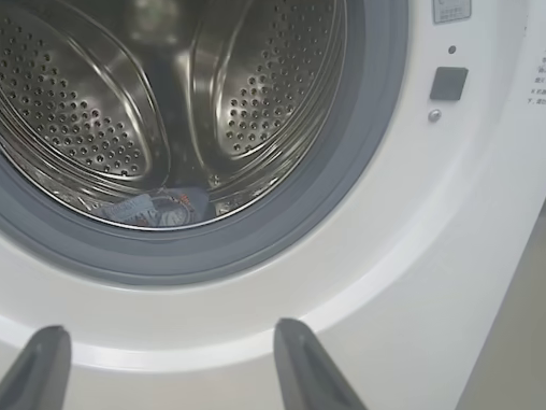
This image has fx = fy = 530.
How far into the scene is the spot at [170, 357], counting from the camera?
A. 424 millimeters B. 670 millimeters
A
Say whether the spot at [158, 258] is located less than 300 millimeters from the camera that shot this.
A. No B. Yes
A
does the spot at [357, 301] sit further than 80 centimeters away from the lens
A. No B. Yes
A
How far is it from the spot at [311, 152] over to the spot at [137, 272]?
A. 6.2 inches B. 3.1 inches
A
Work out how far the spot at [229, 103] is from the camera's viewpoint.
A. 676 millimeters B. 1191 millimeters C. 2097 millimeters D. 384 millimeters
D
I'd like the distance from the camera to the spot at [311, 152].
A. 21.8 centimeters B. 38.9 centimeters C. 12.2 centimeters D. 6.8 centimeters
B
